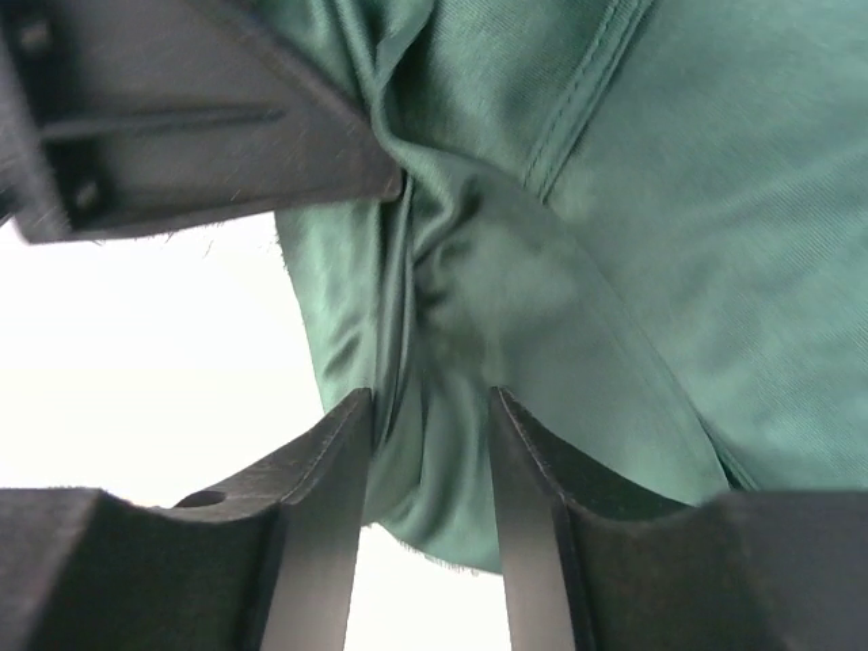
> What's the along-axis gap between the gripper tips and the cloth at pixel (621, 240)? Reply in plain English.
Projected onto the approach axis, the distance from the fingertips to the cloth at pixel (621, 240) comes to 32 millimeters.
> Looking down from my wrist, is the cloth at pixel (621, 240) off to my left?
no
